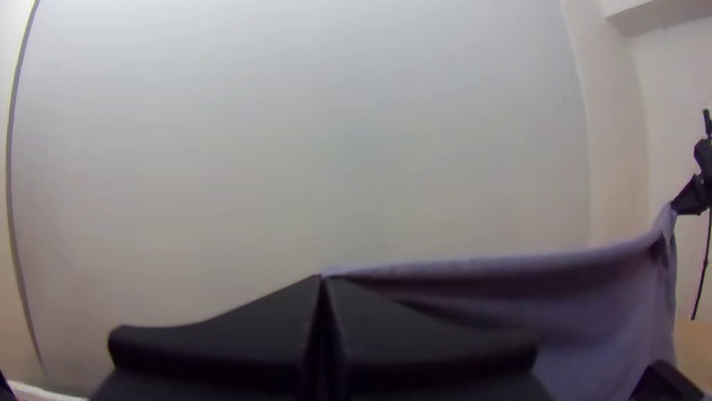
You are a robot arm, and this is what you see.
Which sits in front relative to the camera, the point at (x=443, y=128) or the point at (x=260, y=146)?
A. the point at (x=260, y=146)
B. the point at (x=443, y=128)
A
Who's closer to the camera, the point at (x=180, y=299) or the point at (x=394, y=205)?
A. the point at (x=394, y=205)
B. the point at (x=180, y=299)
B
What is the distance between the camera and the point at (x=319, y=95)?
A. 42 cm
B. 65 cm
B
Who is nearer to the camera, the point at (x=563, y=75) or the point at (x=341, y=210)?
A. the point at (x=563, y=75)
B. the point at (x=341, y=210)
B
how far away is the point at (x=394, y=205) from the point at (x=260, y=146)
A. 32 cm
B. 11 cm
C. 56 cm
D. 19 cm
A
